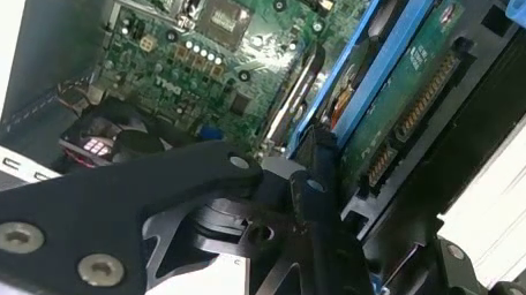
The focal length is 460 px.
Give your best guess for how wide the square chip located at column 225, row 19 is. [millimeters] No need to be exact.
40

